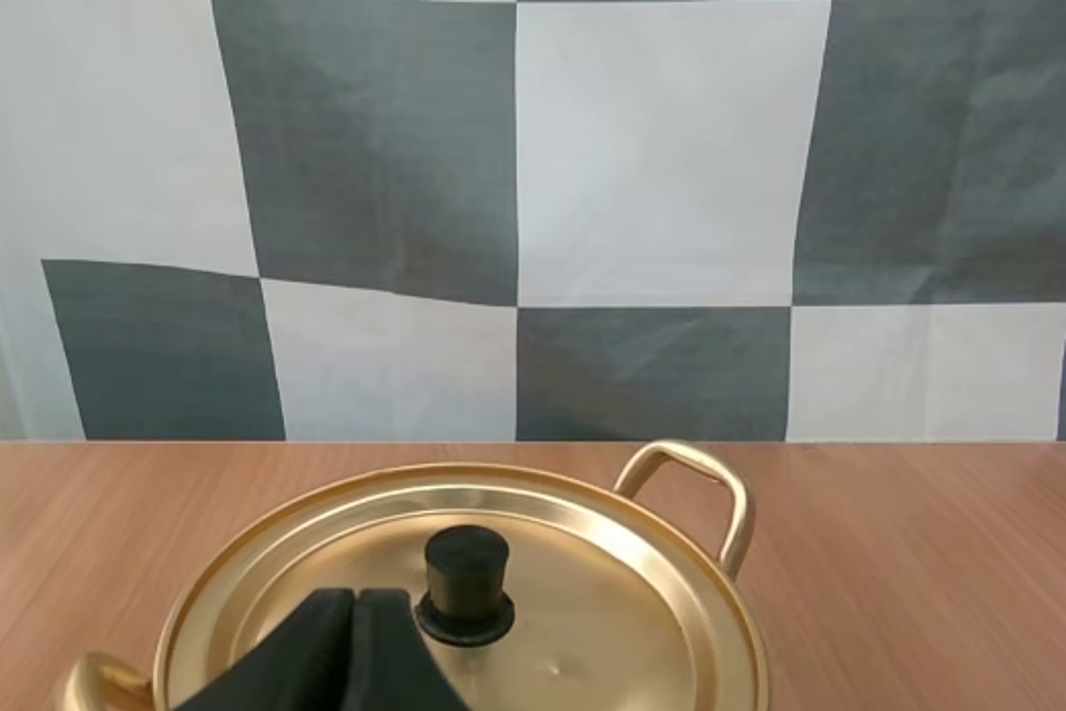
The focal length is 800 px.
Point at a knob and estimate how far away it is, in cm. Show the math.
Position in the image: (466, 581)
Edge pixels: (465, 526), (465, 648)
Size in the image = 648 - 526 = 122 px
True size ≈ 3.4 cm
Depth = focal length * true size / size in the image = 800 * 3.4 / 122 = 22.3 cm
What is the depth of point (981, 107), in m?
0.407
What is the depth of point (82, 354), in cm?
53.8
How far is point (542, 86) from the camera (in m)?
0.416
